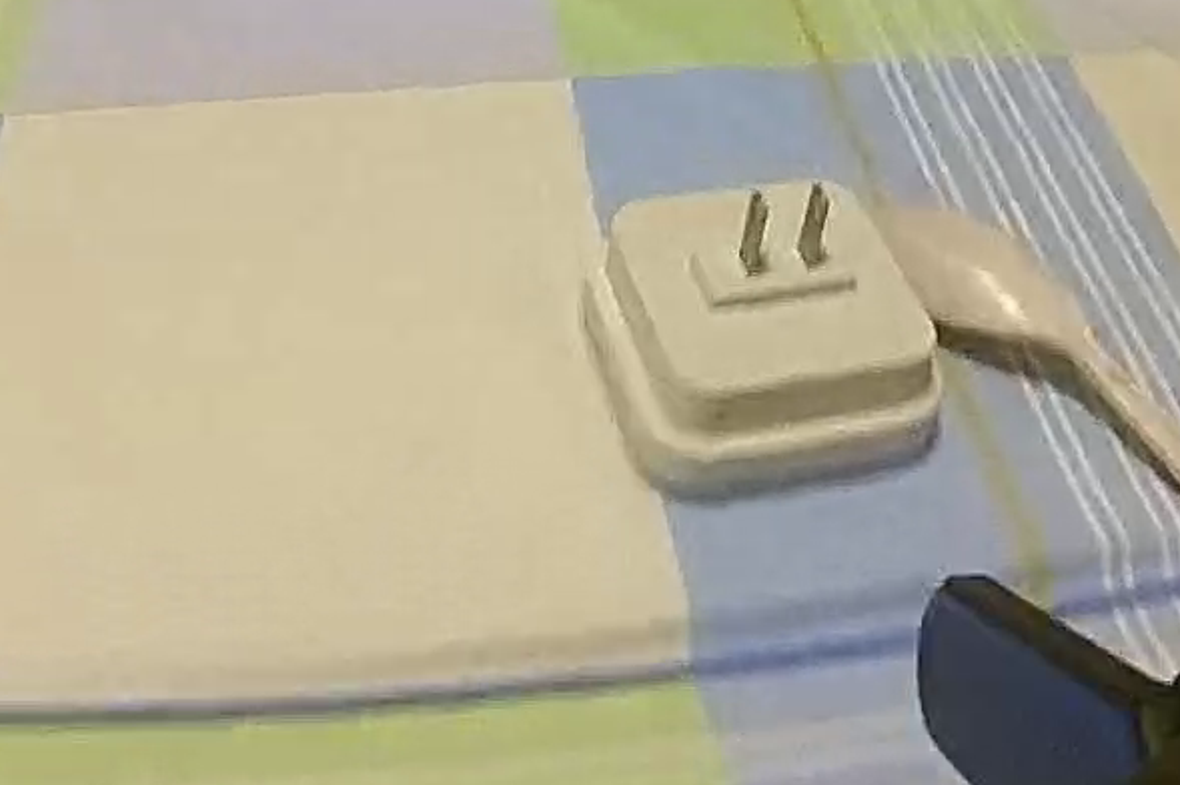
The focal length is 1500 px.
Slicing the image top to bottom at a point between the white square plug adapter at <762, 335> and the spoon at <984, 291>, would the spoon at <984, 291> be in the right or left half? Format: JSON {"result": "right"}
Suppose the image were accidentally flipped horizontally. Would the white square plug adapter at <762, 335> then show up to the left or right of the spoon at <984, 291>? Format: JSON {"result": "right"}
